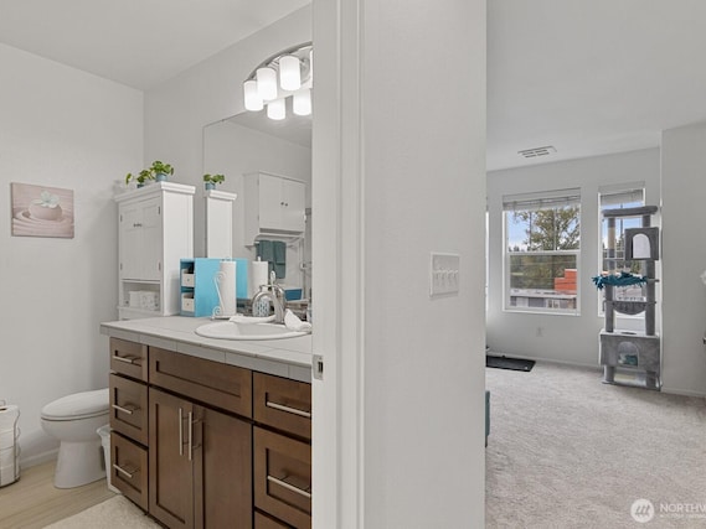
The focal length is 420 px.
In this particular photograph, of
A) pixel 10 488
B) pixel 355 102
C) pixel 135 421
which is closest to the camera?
pixel 355 102

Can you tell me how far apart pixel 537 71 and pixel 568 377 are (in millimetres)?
3247

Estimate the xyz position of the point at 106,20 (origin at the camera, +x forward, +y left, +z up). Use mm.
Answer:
(2378, 1398, 1383)

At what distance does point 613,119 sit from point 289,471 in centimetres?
396

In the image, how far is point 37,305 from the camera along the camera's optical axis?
2758 mm

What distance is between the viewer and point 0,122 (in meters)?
2.59

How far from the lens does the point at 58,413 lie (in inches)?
88.9

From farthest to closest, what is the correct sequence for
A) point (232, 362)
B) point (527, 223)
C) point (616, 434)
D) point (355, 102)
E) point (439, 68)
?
point (527, 223) → point (616, 434) → point (232, 362) → point (439, 68) → point (355, 102)

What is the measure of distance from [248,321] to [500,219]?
4384mm

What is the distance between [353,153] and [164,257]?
2.10 meters

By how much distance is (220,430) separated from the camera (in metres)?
1.50

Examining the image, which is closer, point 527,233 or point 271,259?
point 271,259

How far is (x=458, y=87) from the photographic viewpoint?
135 cm

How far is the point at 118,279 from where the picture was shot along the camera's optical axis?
3136mm

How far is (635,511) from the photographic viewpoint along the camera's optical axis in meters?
2.08

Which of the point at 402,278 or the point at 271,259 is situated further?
the point at 271,259

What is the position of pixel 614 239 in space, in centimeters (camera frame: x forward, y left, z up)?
(457, -281, 27)

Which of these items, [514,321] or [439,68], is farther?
[514,321]

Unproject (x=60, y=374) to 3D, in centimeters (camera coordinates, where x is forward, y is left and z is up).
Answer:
(286, 199, -75)

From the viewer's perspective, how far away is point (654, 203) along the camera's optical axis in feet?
15.1

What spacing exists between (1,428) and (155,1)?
2.50 meters

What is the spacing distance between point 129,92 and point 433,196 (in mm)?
3016

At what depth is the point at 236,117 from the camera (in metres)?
2.63
